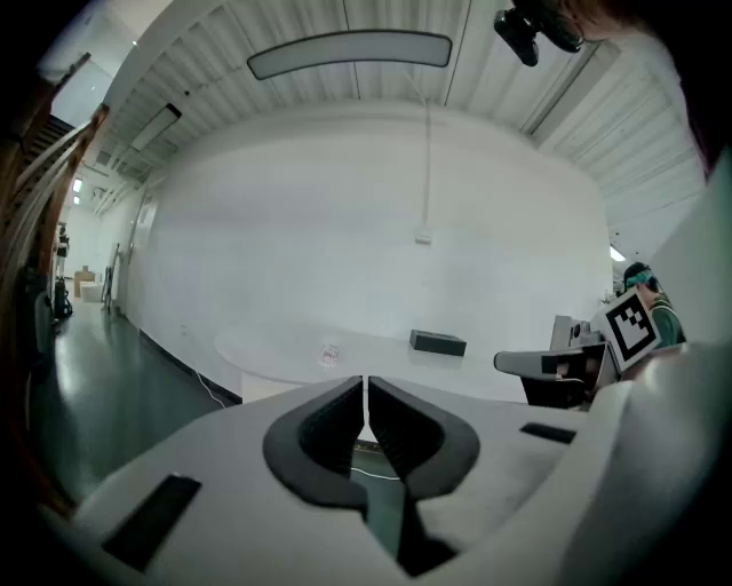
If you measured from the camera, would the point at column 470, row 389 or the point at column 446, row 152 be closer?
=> The point at column 470, row 389.
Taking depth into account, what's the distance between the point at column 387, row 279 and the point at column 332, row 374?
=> Approx. 61.2 cm.
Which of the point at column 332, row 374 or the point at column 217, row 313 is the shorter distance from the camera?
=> The point at column 332, row 374.
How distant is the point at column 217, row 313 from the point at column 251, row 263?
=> Approx. 46.3 cm.
